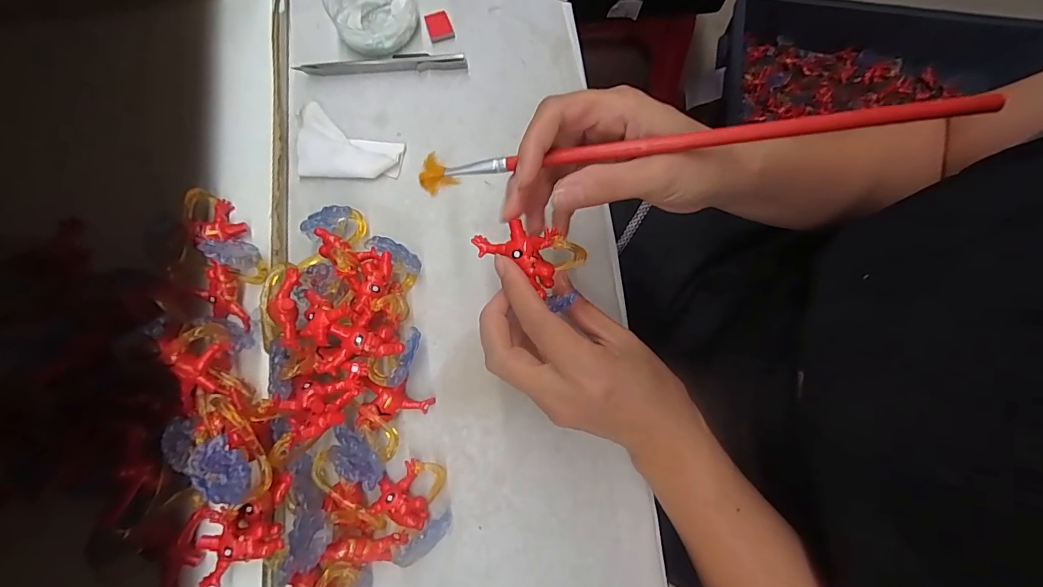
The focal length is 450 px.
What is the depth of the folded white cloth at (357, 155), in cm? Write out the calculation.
Opposite edges: (295, 145), (406, 145)
Actual size parallel to the image plane: about 8.1 cm
Size in the image = 406 - 295 = 111 px
Depth = focal length * actual size / size in the image = 450 * 8.1 / 111 = 32.8 cm
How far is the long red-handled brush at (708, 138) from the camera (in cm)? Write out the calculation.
Opposite edges: (420, 174), (992, 112)
Actual size parallel to the image plane: about 27.0 cm
Size in the image = sqrt((992 - 420)^2 + (174 - 112)^2) = 575 px
Depth = focal length * actual size / size in the image = 450 * 27.0 / 575 = 21.1 cm
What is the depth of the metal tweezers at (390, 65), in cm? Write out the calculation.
Opposite edges: (291, 67), (466, 61)
Actual size parallel to the image plane: about 13.3 cm
Size in the image = sqrt((466 - 291)^2 + (67 - 61)^2) = 175 px
Depth = focal length * actual size / size in the image = 450 * 13.3 / 175 = 34.2 cm
